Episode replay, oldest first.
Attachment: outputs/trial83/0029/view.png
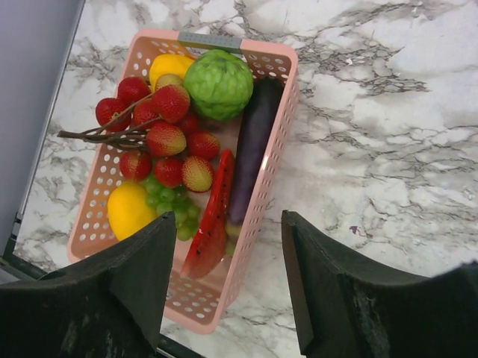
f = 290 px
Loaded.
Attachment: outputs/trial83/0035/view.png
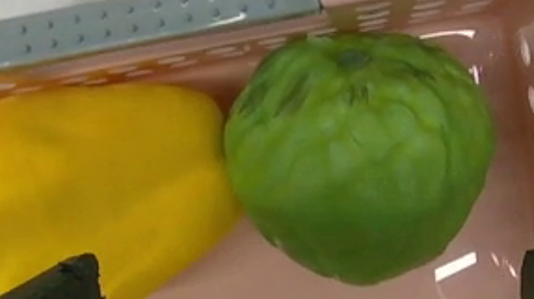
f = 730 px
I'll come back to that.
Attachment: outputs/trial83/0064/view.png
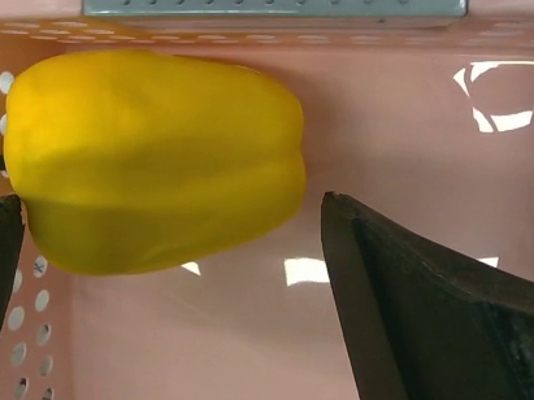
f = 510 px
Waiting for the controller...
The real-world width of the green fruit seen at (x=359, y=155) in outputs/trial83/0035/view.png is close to 69 millimetres.
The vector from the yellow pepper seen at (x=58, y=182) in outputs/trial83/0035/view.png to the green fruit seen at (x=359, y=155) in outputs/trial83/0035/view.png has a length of 80 millimetres.
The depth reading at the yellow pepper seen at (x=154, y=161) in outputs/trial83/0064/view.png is 139 millimetres.
